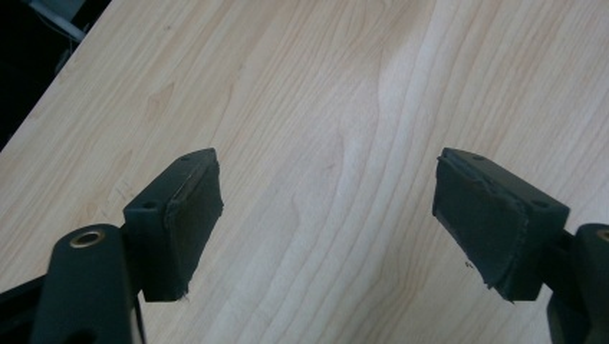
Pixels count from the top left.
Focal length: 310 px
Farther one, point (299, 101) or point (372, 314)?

point (299, 101)

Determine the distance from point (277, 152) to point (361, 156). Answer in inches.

2.2

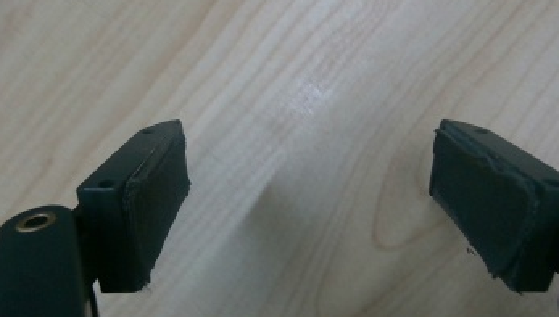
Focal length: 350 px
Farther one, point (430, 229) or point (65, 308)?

point (430, 229)

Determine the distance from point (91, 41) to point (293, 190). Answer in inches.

5.0

